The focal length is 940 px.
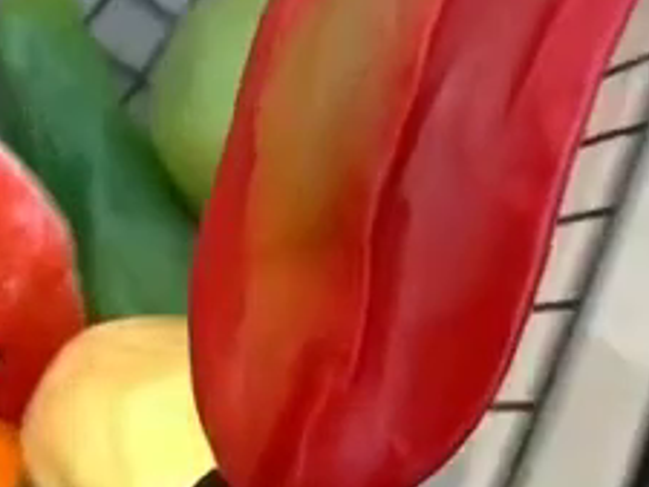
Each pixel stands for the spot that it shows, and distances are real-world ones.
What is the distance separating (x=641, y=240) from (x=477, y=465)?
15.6 centimetres

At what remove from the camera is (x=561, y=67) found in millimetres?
89

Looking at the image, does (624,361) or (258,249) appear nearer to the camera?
(258,249)

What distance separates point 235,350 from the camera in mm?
95

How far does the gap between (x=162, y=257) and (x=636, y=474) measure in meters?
0.253

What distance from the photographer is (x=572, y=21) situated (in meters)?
0.089

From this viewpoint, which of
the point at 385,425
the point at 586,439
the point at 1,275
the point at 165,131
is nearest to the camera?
the point at 385,425

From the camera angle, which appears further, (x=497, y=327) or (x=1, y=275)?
(x=1, y=275)

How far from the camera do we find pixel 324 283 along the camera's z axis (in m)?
0.089

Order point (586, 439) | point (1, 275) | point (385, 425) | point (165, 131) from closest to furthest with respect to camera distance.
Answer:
point (385, 425), point (1, 275), point (165, 131), point (586, 439)

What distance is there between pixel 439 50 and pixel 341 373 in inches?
1.18

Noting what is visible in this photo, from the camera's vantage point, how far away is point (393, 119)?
8.6cm

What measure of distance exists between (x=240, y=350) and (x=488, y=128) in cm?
3.2

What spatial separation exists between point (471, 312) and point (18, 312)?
0.591 ft

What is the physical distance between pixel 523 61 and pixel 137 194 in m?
0.209

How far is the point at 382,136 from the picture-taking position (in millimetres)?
87

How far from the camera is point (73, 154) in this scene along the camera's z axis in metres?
0.284

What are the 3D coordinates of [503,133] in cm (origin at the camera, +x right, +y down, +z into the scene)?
(1.6, -1.0, 8.8)

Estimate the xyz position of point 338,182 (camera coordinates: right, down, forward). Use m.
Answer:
(0.001, -0.005, 0.090)

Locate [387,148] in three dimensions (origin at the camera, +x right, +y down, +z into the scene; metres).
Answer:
(0.005, -0.008, 0.086)

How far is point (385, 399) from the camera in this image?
0.286 ft

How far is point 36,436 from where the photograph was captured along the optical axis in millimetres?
218

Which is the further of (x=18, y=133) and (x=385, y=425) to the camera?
(x=18, y=133)
